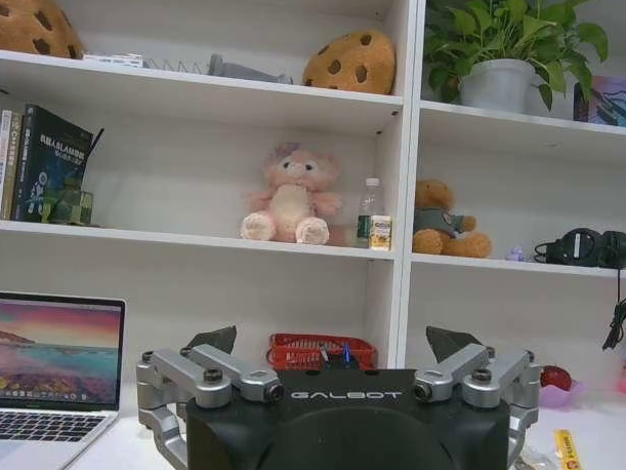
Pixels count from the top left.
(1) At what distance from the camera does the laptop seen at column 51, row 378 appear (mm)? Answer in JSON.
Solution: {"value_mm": 703}
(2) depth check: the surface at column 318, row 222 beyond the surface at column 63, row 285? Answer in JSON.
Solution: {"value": false}
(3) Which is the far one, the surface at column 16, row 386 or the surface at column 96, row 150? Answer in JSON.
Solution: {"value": "surface at column 96, row 150"}
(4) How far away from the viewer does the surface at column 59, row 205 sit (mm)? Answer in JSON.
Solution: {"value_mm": 912}
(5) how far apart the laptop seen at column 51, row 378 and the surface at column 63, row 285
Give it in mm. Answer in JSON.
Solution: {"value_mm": 381}
